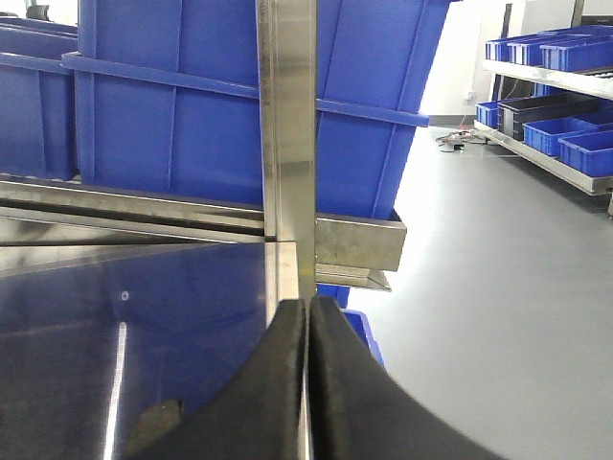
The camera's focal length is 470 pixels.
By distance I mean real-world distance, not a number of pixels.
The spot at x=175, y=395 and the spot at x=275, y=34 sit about 1.2 feet from each other.
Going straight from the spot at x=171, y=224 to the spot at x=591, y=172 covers 10.6 feet.
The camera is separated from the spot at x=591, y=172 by 10.2 feet.
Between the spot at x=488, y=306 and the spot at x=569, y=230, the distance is 3.6 feet.
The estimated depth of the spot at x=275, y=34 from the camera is 1.7 feet.
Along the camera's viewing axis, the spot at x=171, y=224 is 2.1 feet out.
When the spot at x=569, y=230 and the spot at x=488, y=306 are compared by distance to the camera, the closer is the spot at x=488, y=306.
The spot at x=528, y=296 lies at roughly 7.1 feet from the camera.
